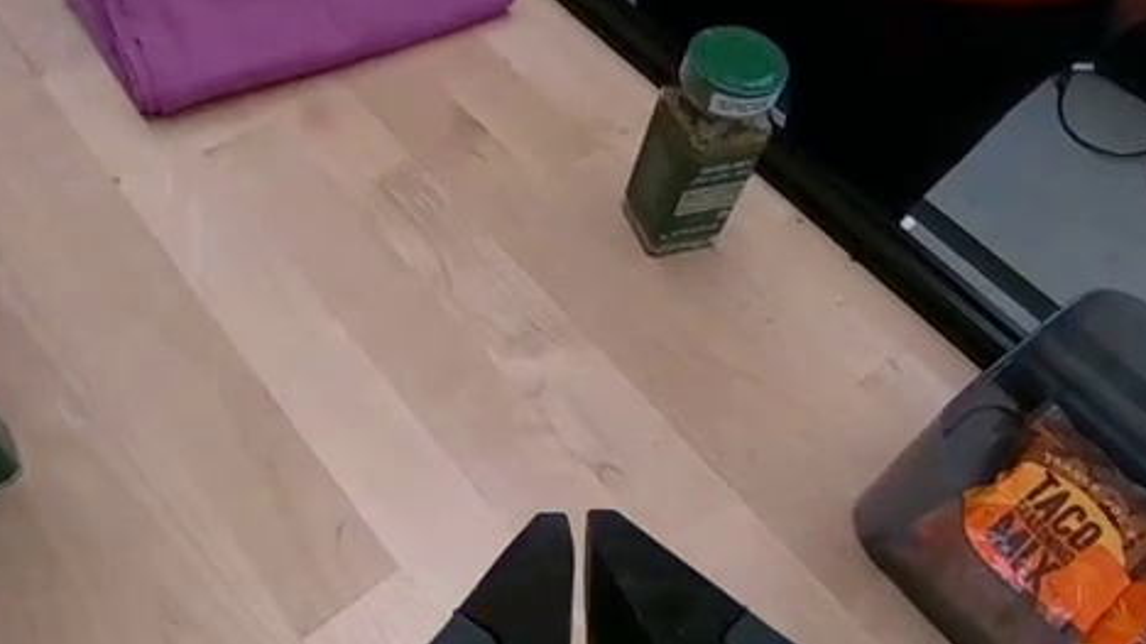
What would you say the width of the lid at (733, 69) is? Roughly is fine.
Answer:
4cm
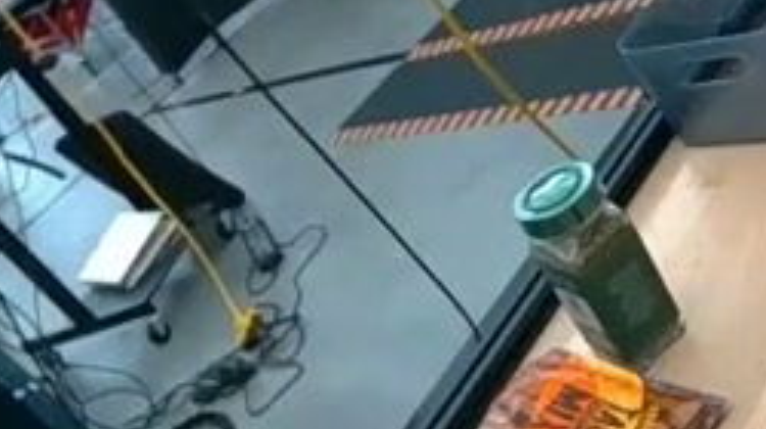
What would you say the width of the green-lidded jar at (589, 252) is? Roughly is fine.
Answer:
5cm
